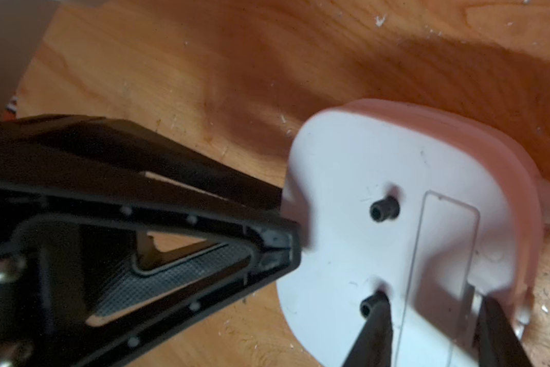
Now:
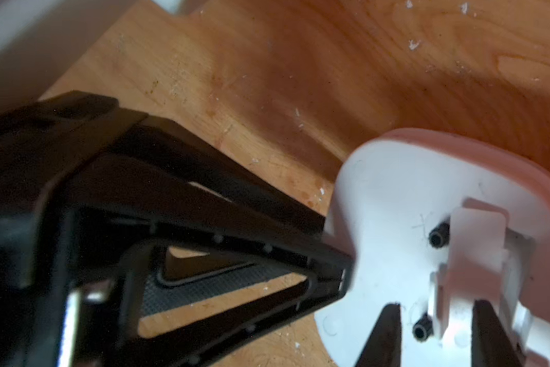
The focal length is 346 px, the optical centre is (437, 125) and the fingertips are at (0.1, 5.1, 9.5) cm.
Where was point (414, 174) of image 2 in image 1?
[361, 145]
